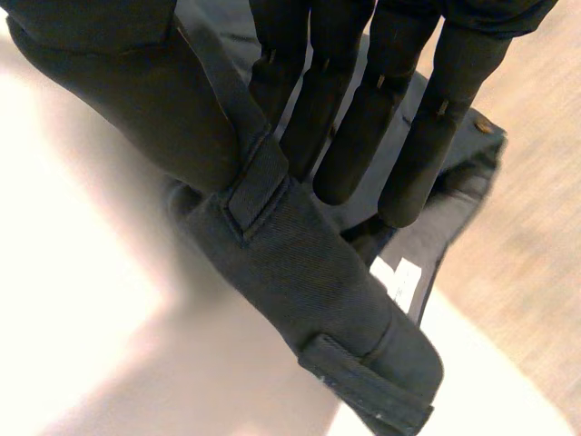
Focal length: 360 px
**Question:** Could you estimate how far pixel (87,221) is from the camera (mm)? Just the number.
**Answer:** 251

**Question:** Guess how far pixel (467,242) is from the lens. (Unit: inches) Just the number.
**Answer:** 22.8

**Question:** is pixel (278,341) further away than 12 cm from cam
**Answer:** yep

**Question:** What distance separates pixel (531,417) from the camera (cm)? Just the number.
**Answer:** 49.1

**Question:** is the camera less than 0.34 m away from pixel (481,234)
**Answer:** nope

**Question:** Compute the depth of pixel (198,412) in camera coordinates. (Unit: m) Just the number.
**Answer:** 0.214

